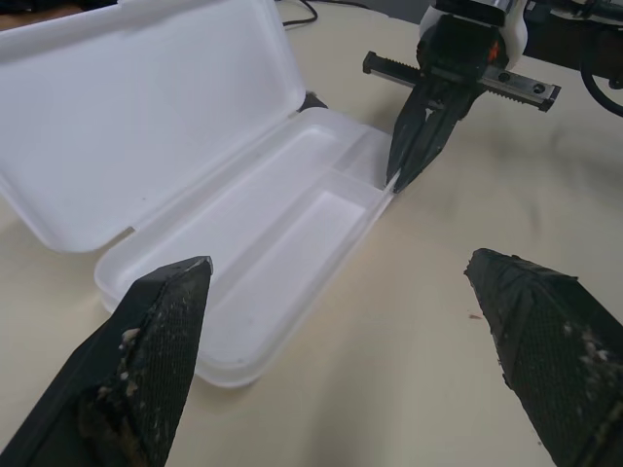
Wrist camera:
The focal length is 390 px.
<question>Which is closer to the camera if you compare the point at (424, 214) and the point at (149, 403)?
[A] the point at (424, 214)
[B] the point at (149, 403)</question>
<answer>[B] the point at (149, 403)</answer>
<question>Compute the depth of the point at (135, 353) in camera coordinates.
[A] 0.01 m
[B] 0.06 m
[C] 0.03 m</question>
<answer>[B] 0.06 m</answer>
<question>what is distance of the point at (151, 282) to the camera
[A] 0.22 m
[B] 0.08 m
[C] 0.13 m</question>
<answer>[B] 0.08 m</answer>
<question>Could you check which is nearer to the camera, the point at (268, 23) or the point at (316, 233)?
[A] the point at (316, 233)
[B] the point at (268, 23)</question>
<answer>[A] the point at (316, 233)</answer>
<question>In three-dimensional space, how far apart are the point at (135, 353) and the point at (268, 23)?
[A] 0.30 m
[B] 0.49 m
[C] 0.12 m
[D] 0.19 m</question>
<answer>[A] 0.30 m</answer>
